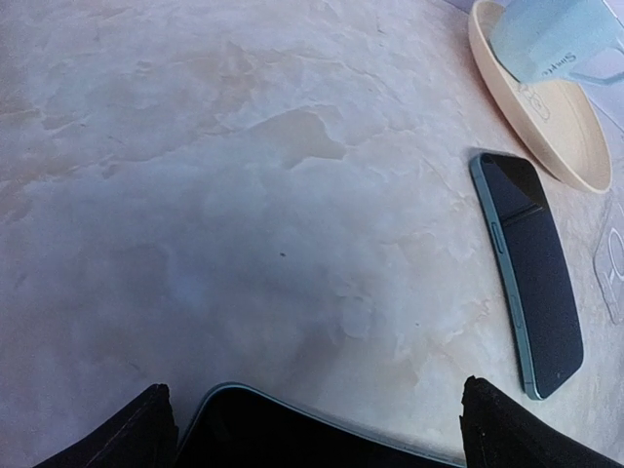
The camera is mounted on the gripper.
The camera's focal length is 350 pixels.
The camera is separated from the phone at (x=517, y=210) by 17.8 cm.
The left/right gap between the gripper fingers and the phone at (x=517, y=210) measures 11.9 cm to the right.
To bring the jaws onto the phone at (x=517, y=210) vertically in the wrist view, the gripper should travel 2.2 cm up.
